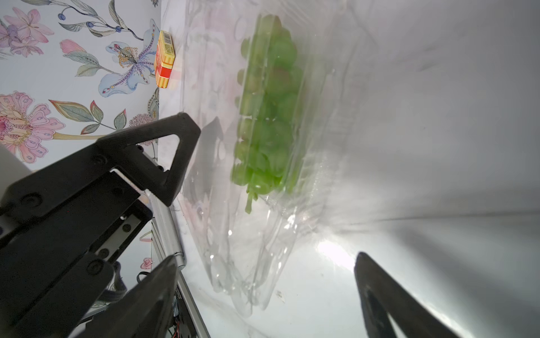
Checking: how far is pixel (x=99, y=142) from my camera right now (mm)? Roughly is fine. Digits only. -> 127
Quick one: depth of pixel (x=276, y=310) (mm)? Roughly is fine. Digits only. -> 181
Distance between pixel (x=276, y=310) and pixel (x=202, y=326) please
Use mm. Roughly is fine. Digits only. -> 227
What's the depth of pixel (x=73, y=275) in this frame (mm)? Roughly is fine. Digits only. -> 95
